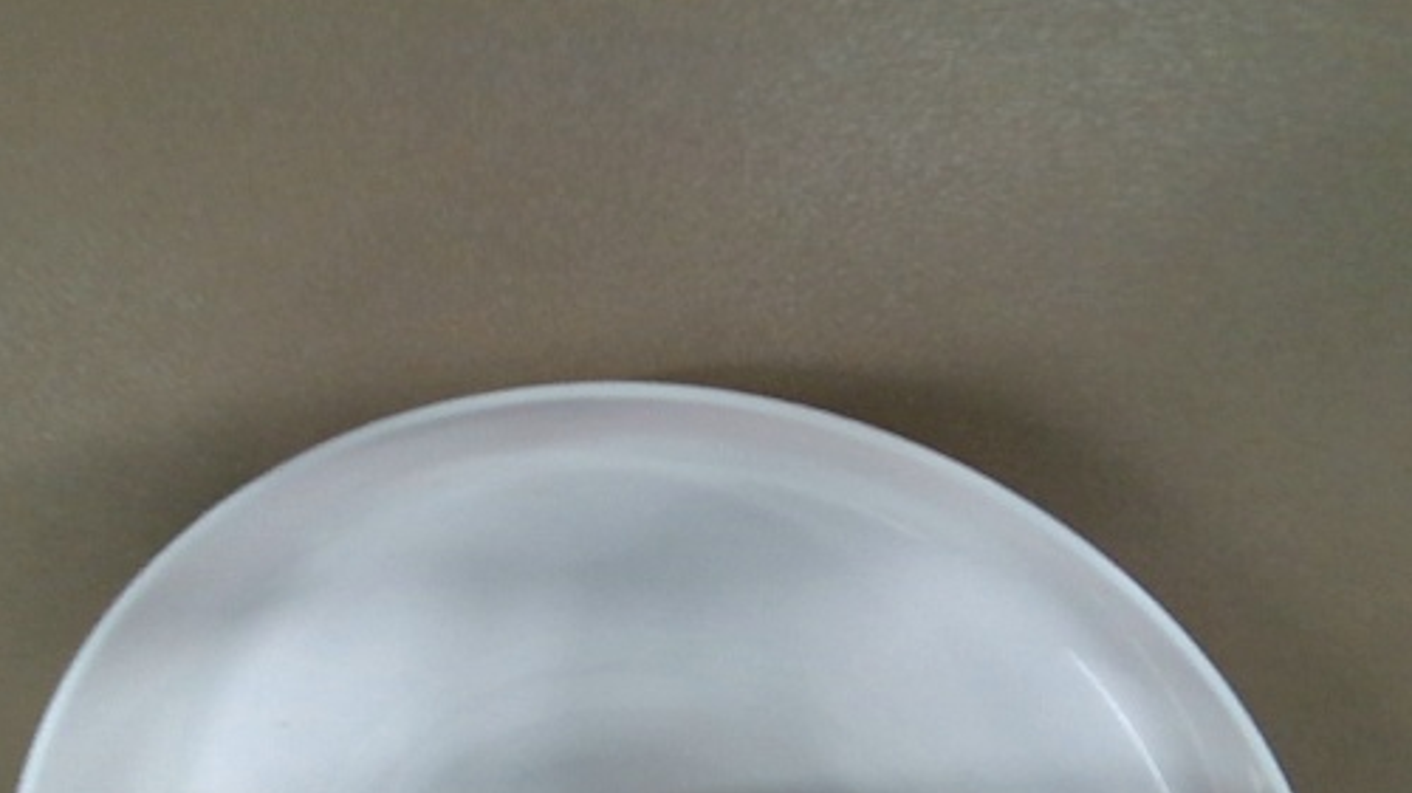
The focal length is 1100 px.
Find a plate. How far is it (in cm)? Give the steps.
Position in the image: (614, 619)
Edge pixels: (35, 746), (1280, 774)
Size in the image = √((1280 - 35)² + (774 - 746)²) = 1245 px
Real size ≈ 16.1 cm
Distance from the camera = focal length · real size / size in the image = 1100 · 16.1 / 1245 = 14.2 cm
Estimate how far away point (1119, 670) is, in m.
0.139
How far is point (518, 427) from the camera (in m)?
0.137
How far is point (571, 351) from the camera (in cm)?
14.8
